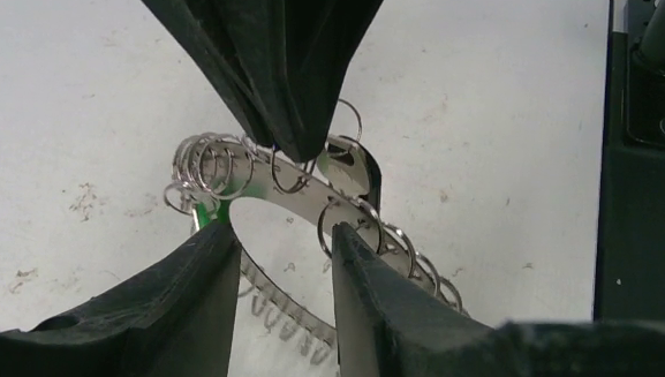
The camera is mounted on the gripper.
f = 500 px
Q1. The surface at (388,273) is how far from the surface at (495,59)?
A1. 39.3 cm

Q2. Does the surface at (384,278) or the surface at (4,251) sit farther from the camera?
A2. the surface at (4,251)

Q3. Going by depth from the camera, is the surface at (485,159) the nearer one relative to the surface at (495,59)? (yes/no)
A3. yes

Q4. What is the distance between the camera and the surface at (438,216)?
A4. 34.7 cm

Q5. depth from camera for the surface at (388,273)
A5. 10.1 cm

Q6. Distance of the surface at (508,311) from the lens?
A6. 30.3 cm

